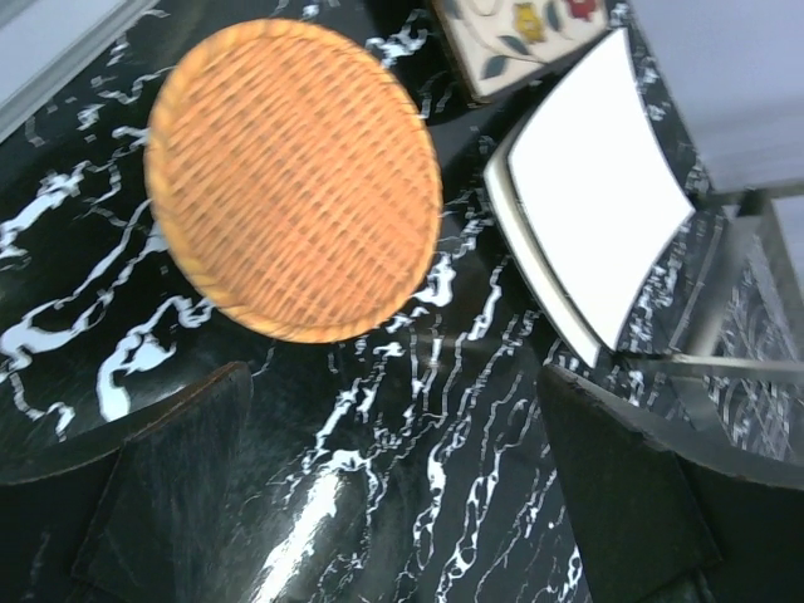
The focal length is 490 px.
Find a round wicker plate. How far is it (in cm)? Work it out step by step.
Position in the image: (294, 179)
Opposite edges: (219, 31), (367, 328)
Size in pixels = sqrt((367 - 219)^2 + (328 - 31)^2) = 332 px
Real size ≈ 17.3 cm
Distance = focal length * real size / size in pixels = 490 * 17.3 / 332 = 25.5 cm
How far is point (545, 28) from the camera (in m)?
0.398
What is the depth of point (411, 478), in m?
0.347
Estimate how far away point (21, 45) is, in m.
0.216
